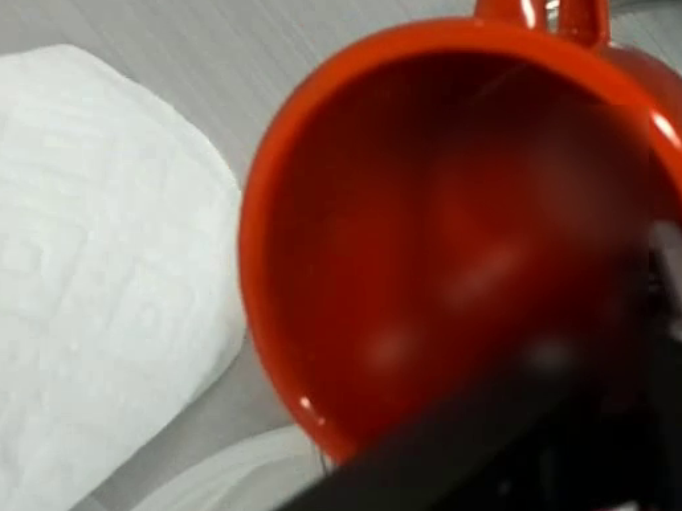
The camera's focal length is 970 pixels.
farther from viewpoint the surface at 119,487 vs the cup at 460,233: the surface at 119,487
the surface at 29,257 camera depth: 29.4 centimeters
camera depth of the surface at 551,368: 11.6 centimeters
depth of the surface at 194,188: 36.3 centimeters
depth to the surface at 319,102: 16.6 centimeters
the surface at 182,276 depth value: 34.6 centimeters
